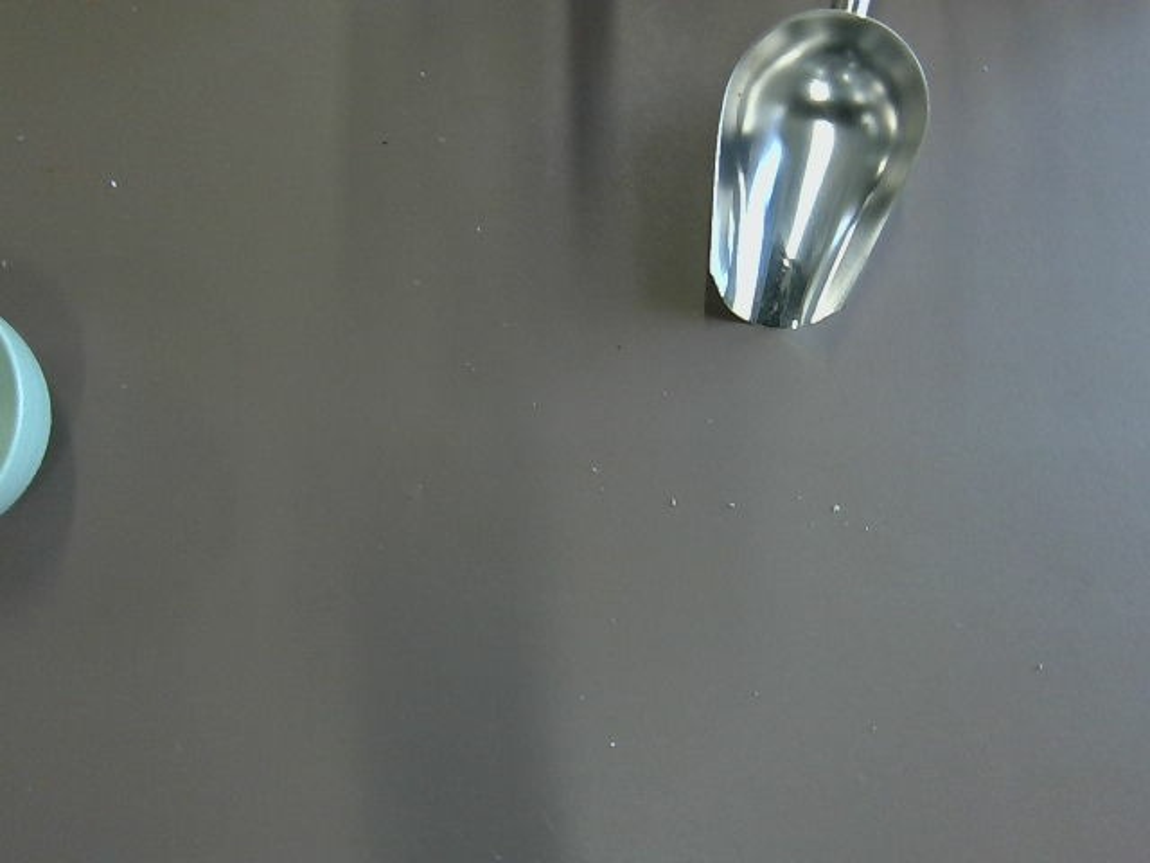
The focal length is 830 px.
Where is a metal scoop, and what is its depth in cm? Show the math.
Location: (823, 103)
Edge pixels: (721, 126), (896, 196)
Size in the image = sqrt((896 - 721)**2 + (196 - 126)**2) = 188 px
Real size ~ 9.2 cm
Depth = focal length * real size / size in the image = 830 * 9.2 / 188 = 40.6 cm
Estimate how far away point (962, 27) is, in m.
0.44
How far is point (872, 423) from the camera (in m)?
0.42
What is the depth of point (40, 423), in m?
0.41
